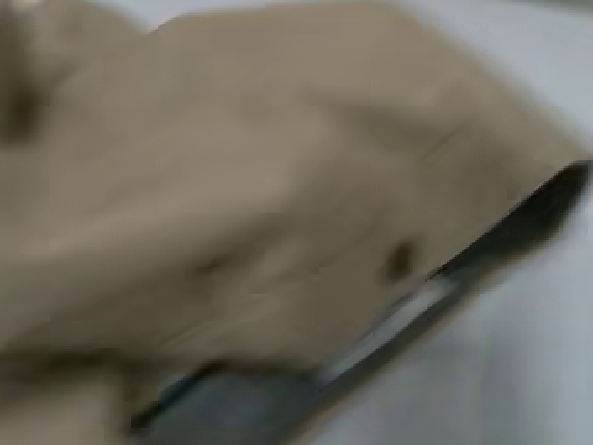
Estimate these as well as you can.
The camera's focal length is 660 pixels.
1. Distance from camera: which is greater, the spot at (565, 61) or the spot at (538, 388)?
the spot at (565, 61)
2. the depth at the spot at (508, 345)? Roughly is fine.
roughly 28 centimeters
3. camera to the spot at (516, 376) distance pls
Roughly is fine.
roughly 27 centimeters
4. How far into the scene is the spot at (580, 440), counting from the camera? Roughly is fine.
roughly 25 centimeters
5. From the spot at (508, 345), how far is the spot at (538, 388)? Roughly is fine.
roughly 2 centimeters
